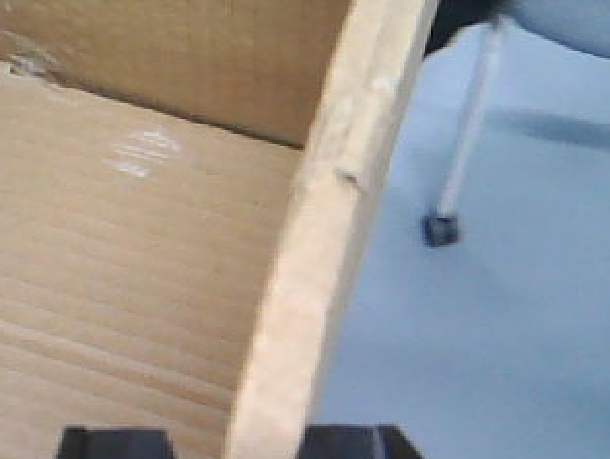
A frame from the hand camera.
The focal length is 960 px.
How much distance separates the camera from the spot at pixel [37, 446]?
0.298 m

How much distance separates the camera from the spot at pixel [173, 150]?
0.357 m

How much distance separates the camera from the spot at pixel [340, 63]?
0.140 m

How much distance separates the camera from the spot at pixel [47, 273]?
0.328 m

How much distance separates the camera from the spot at pixel [162, 341]?
0.316 m

How much distance separates the camera from the spot at pixel [274, 417]?
0.107 m

